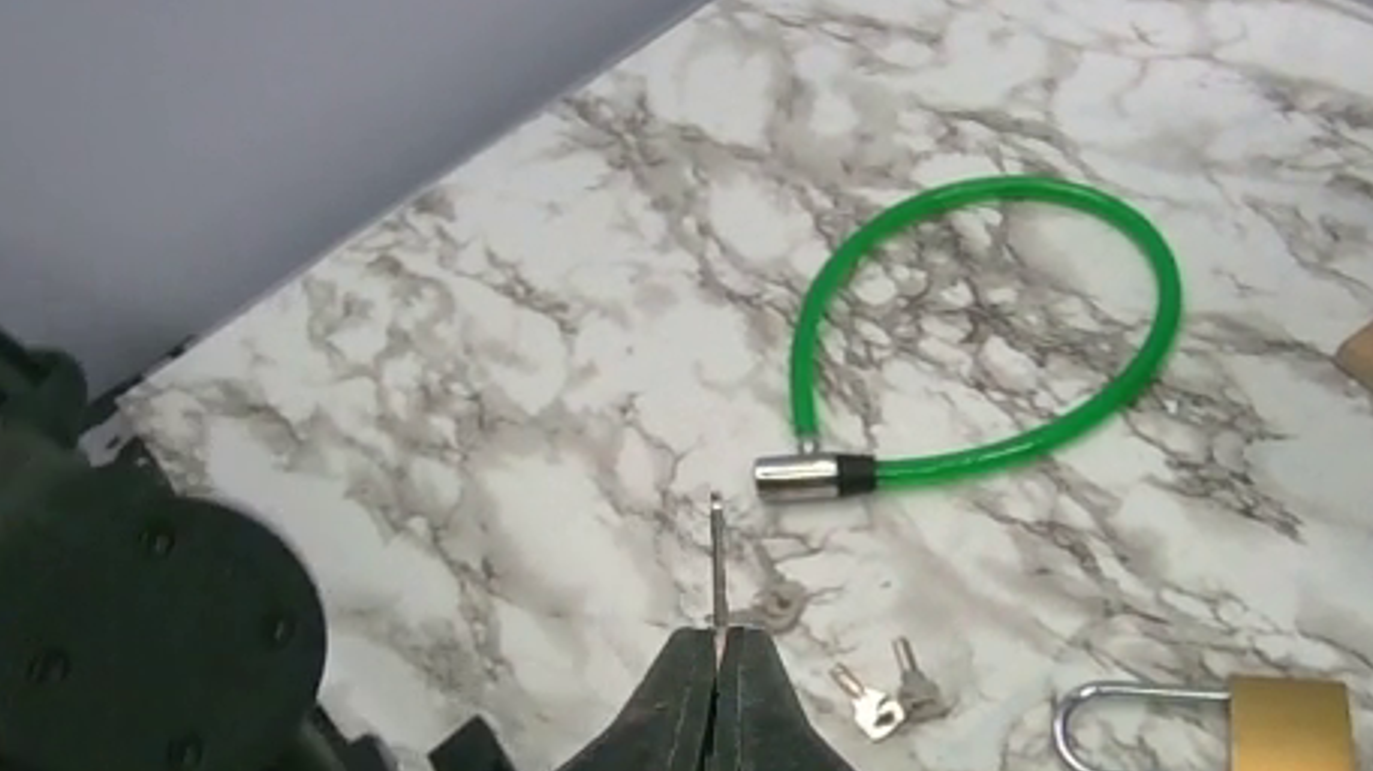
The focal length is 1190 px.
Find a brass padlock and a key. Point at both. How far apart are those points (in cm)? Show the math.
Brass padlock: at (1290, 724), depth: about 46.5 cm
Key: at (874, 715), depth: about 51.1 cm
Difference in the image plane: about 16.0 cm
Depth difference = 51.1 - 46.5 = 4.6 cm
Distance = sqrt(difference in the image plane^2 + depth difference^2) = sqrt(16.0^2 + 4.6^2) = 16.6 cm
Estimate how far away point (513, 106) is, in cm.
84.0
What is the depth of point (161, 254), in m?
0.73
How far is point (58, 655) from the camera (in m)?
0.20
